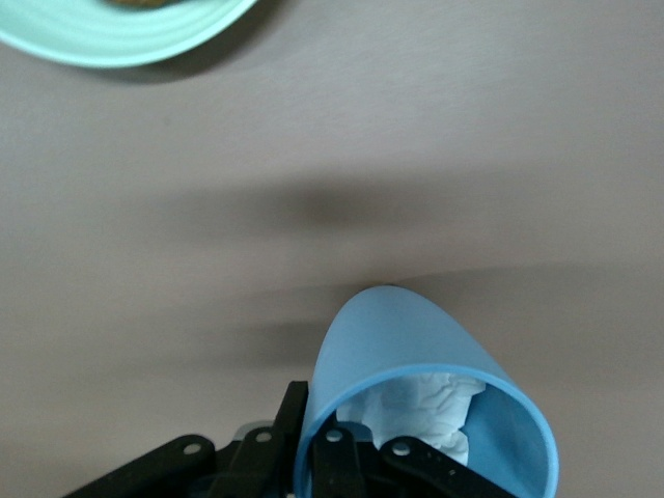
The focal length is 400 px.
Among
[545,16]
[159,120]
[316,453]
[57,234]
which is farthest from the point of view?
[57,234]

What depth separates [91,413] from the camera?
0.257m

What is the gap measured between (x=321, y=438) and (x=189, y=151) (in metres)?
0.152

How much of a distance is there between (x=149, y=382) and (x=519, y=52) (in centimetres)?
27.0

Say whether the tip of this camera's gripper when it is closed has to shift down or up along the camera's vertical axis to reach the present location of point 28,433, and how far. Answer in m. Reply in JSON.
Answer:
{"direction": "down", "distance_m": 0.057}

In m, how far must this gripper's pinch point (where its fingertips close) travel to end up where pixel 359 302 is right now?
0.058

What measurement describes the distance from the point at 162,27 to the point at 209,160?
61 millimetres

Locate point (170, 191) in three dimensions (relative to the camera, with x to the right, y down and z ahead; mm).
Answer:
(-86, -32, 209)

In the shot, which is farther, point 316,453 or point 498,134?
point 498,134

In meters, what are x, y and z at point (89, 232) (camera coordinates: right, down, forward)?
(-0.134, -0.011, 0.218)

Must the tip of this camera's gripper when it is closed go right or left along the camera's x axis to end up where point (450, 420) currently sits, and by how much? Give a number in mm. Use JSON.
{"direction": "right", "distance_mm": 59}

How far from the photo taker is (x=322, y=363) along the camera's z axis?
0.500 ft

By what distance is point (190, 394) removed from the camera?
0.816 feet

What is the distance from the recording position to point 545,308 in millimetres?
220

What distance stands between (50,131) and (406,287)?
0.659 ft

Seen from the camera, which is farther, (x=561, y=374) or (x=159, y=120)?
(x=561, y=374)

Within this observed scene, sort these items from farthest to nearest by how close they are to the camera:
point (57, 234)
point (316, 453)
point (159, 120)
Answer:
point (57, 234) → point (159, 120) → point (316, 453)

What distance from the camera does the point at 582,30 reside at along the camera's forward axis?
17.8cm

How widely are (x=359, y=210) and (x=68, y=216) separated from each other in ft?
0.514

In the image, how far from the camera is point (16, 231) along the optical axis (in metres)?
0.220

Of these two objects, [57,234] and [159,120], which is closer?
[159,120]

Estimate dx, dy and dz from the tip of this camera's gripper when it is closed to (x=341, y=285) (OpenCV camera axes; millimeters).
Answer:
(14, -45, 57)

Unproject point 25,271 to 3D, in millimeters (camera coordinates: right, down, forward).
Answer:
(-177, 10, 227)

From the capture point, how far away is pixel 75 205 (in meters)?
0.214

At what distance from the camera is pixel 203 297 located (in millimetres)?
227

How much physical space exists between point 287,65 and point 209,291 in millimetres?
125

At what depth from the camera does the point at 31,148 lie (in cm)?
20.5
